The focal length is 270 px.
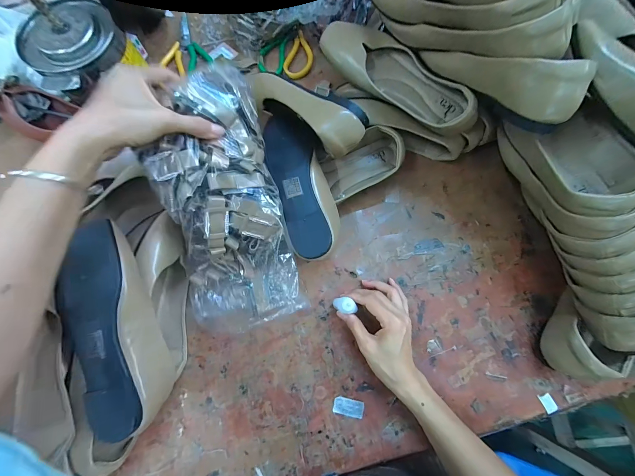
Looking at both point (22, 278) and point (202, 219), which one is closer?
point (22, 278)

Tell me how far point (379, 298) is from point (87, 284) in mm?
342

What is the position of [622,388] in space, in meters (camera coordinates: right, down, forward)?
(0.409, 0.202, 0.363)

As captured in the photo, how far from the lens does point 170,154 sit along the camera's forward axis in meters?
0.283

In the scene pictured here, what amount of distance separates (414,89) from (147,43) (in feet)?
1.655

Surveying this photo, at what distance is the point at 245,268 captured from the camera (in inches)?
15.09

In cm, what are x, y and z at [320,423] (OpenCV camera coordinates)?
(0.5, 24.6, 36.1)

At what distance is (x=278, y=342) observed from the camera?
0.388 meters

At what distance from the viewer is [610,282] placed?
0.998 ft

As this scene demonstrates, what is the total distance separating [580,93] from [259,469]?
1.835ft

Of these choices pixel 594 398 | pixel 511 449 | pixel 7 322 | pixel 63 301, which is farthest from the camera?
pixel 511 449

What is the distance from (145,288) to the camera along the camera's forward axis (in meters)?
0.326

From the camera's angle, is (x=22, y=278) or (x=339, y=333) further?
(x=339, y=333)

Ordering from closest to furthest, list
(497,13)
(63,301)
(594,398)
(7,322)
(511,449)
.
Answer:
1. (7,322)
2. (497,13)
3. (63,301)
4. (594,398)
5. (511,449)

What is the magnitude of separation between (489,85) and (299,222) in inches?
10.78

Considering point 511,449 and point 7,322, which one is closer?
point 7,322

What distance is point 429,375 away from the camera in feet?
1.223

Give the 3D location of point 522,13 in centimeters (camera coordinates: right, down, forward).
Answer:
(19.6, -21.5, 25.9)

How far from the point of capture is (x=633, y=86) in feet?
0.899

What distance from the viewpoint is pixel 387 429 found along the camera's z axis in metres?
0.358

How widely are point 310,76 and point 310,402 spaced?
548mm

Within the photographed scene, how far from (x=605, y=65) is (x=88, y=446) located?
69.2 cm

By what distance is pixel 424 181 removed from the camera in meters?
0.448
